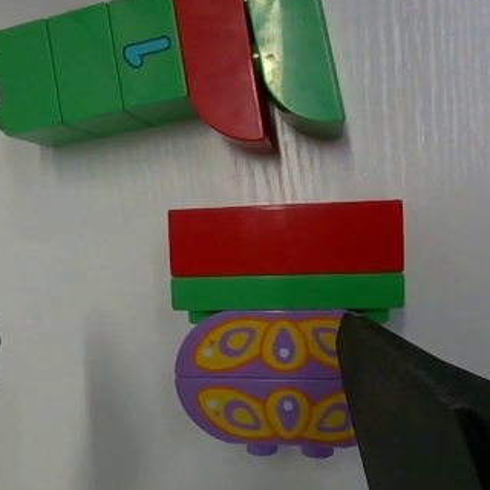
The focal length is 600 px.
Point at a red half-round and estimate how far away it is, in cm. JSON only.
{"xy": [221, 29], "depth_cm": 16.3}
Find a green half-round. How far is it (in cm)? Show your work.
Pixel: (296, 42)
Opposite edges: (257, 55), (329, 40)
Apparent size = sqrt((329 - 257)**2 + (55 - 40)**2) = 74 px
True size ~ 1.9 cm
Depth = focal length * true size / apparent size = 600 * 1.9 / 74 = 15.4 cm
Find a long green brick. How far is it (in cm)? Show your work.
Pixel: (97, 78)
Opposite edges: (57, 80), (115, 66)
Apparent size = sqrt((115 - 57)**2 + (80 - 66)**2) = 60 px
True size ~ 1.8 cm
Depth = focal length * true size / apparent size = 600 * 1.8 / 60 = 18.0 cm
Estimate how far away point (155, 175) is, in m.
0.202
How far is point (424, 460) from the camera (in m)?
0.098
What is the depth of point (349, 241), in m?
0.159
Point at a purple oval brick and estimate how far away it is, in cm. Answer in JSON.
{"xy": [265, 386], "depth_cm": 16.7}
